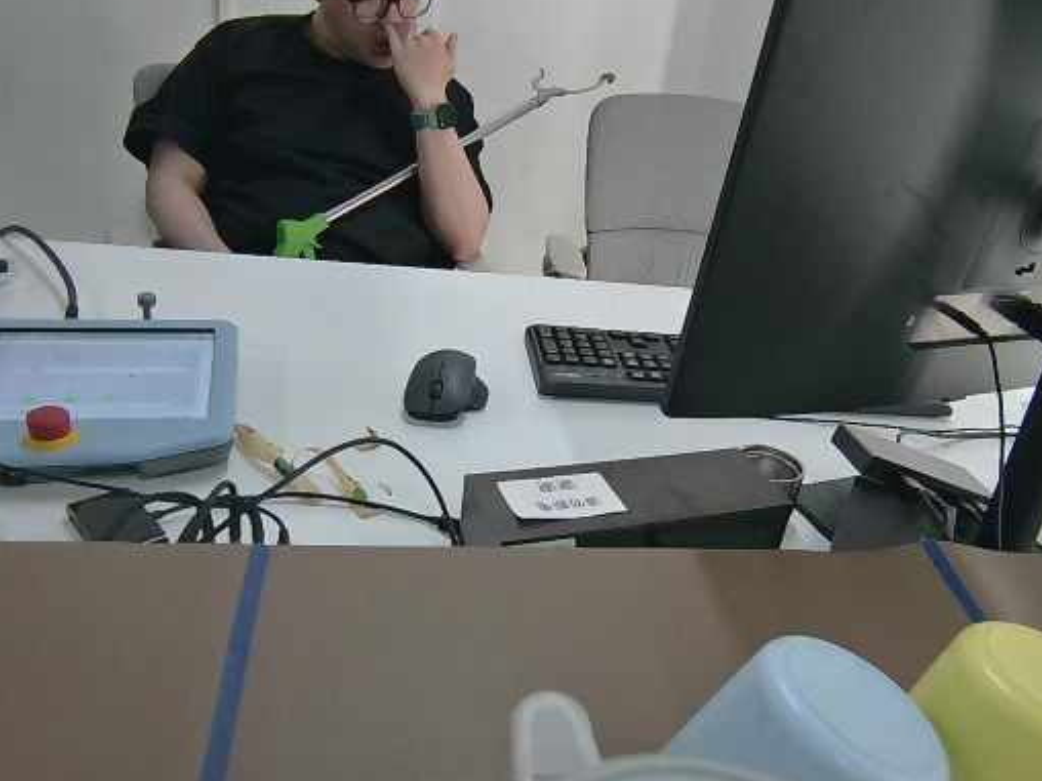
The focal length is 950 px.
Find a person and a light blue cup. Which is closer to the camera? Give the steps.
Person: at (308, 138), depth ≈ 147.2 cm
Light blue cup: at (819, 724), depth ≈ 22.1 cm
Compare the depths: 22.1 < 147.2
Closer: light blue cup
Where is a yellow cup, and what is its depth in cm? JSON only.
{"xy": [1034, 724], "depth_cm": 24.5}
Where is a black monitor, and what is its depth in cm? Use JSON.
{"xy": [901, 201], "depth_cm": 59.6}
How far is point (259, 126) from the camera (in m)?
1.462
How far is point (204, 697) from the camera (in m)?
0.413
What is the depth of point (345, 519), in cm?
70.8
